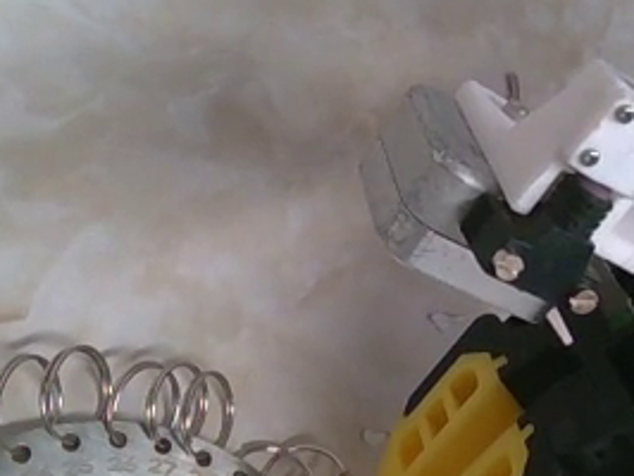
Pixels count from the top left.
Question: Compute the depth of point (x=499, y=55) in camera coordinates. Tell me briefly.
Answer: Measured from the camera, point (x=499, y=55) is 14.8 inches away.

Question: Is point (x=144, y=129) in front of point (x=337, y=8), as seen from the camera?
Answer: yes

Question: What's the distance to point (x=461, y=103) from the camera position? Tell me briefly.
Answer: The distance from the camera to point (x=461, y=103) is 7.2 inches.

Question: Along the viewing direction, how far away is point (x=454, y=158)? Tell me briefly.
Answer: Seen from the camera, point (x=454, y=158) lies at a depth of 6.5 inches.

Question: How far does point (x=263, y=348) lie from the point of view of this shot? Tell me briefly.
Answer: From the viewpoint of this photo, point (x=263, y=348) is 10.3 inches away.

